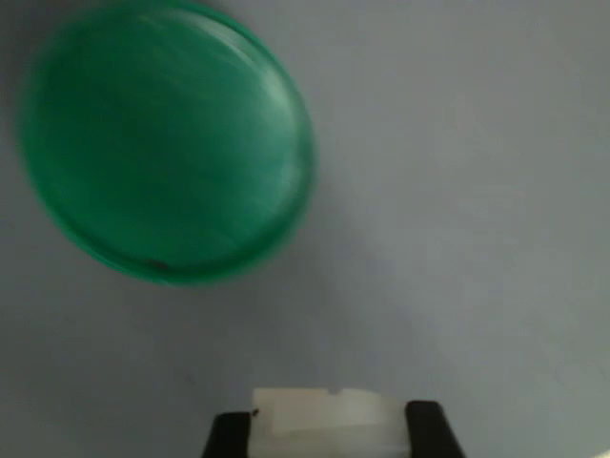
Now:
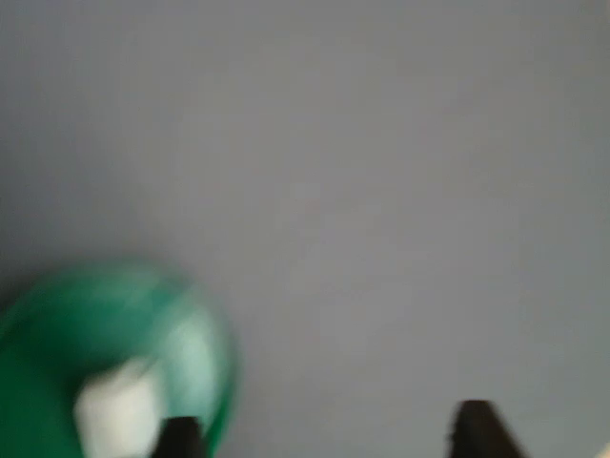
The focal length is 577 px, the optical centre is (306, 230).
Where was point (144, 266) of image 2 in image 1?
[213, 16]
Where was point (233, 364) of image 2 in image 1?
[314, 154]
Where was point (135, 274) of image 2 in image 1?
[203, 24]
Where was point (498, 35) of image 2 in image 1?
out of view
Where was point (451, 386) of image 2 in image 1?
[590, 228]
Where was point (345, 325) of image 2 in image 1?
[457, 128]
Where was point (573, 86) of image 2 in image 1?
out of view
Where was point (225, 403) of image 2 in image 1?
[300, 194]
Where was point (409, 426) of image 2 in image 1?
[524, 265]
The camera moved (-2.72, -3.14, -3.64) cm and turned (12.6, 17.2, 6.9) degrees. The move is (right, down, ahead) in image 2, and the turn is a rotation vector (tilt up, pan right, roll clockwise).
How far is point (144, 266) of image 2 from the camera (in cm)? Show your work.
Same point in image 1: (213, 16)
Lens distortion: small
With the camera's turn undone = (213, 16) rotated by (-12.6, -17.2, -6.9) degrees = (11, 161)
Disparity in x = 11 - 144 = -133 px
Pixels from centre = 11 - 306 = -295 px
Depth = (focal length · move right - pixels from centre · move ahead) / disparity = (577 · (-2.72) - (-295) · (-3.64)) / (-133) = (-1569.44 - 1073.8) / (-133) = -2643.24 / (-133) = 19.9 cm
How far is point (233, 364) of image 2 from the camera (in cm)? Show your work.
Same point in image 1: (314, 154)
Lens distortion: small
With the camera's turn undone = (314, 154) rotated by (-12.6, -17.2, -6.9) degrees = (134, 292)
Disparity in x = 134 - 233 = -99 px
Pixels from centre = 134 - 306 = -172 px
Depth = (focal length · move right - pixels from centre · move ahead) / disparity = (577 · (-2.72) - (-172) · (-3.64)) / (-99) = (-1569.44 - 626.08) / (-99) = -2195.52 / (-99) = 22.2 cm
